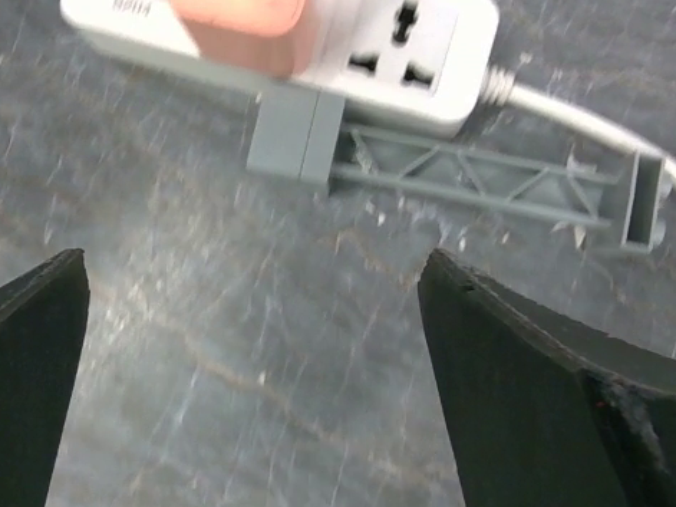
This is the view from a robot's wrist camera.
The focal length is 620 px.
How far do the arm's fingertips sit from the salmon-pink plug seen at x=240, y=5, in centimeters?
7.7 centimeters
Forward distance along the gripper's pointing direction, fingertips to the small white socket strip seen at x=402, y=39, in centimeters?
9.6 centimeters
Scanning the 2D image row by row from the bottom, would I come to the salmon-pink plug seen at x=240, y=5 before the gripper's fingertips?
no
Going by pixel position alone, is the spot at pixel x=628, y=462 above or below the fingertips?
below
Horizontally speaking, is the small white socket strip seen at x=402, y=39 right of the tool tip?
yes
